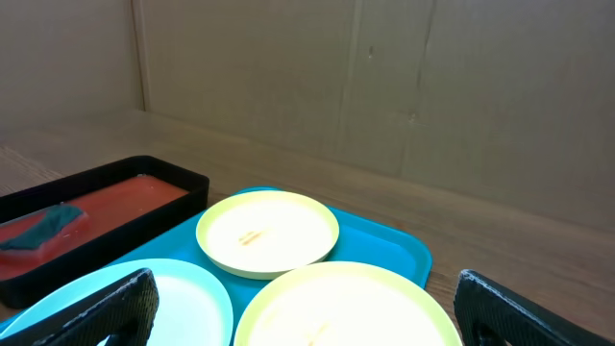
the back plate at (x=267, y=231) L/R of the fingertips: left
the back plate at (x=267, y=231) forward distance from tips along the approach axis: 281 mm
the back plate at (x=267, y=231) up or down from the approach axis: down
